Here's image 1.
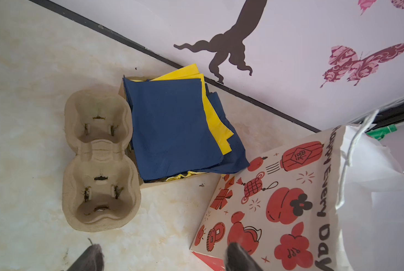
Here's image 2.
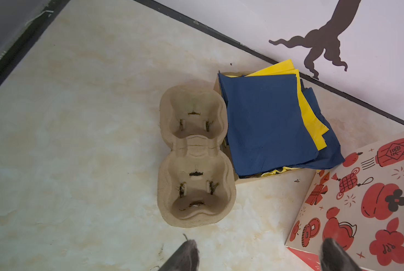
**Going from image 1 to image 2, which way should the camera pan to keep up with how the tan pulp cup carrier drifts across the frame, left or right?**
right

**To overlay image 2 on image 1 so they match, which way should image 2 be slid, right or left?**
left

